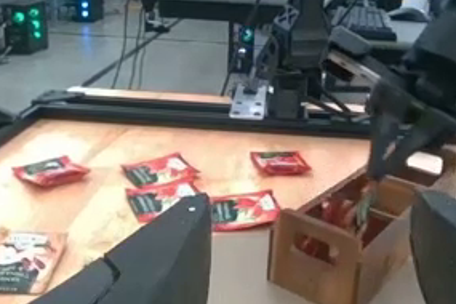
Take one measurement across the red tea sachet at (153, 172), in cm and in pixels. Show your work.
Actual span ≈ 7.3 cm
Edge pixels: (128, 179), (187, 165)
Apparent span = sqrt((187 - 128)^2 + (179 - 165)^2) = 61 px
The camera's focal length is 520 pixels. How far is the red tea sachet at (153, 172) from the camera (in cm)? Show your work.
Distance from the camera = focal length * actual span / apparent span = 520 * 7.3 / 61 = 62.2 cm
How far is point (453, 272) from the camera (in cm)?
8.5
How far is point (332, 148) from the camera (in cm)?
71.6
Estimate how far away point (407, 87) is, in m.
0.423
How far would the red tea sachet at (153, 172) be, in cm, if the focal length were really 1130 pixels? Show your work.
Distance from the camera = focal length * actual span / apparent span = 1130 * 7.3 / 61 = 135.2 cm
